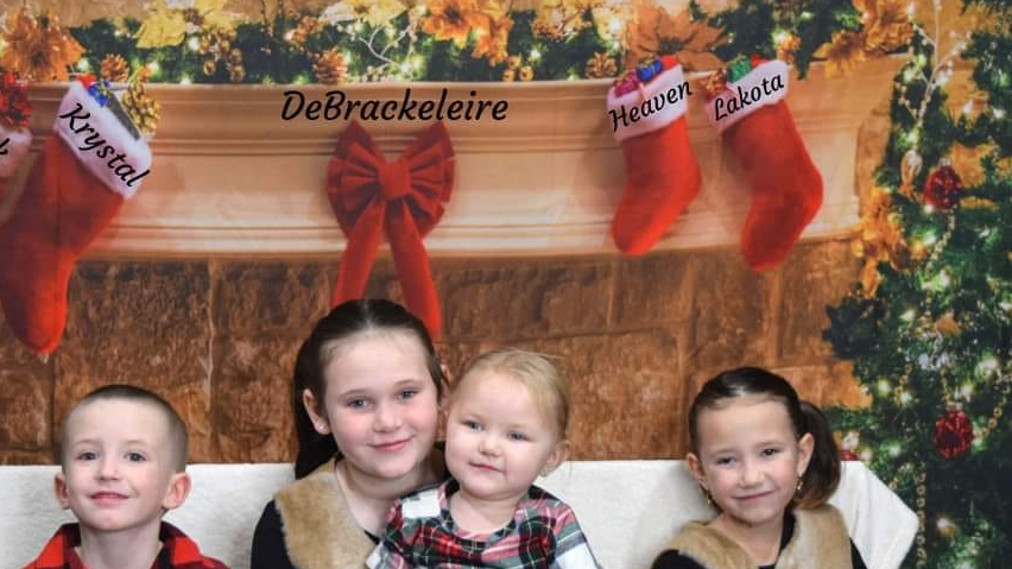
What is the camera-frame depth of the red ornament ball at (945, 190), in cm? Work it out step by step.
Opposite edges: (943, 164), (943, 210)
Actual size parallel to the image plane: about 10.2 cm
Size in the image = 210 - 164 = 46 px
Focal length: about 1250 px
Depth = focal length * actual size / size in the image = 1250 * 10.2 / 46 = 277.2 cm
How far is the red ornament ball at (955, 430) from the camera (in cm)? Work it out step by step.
Opposite edges: (953, 408), (953, 458)
Actual size parallel to the image plane: about 11.6 cm
Size in the image = 458 - 408 = 50 px
Depth = focal length * actual size / size in the image = 1250 * 11.6 / 50 = 290.0 cm
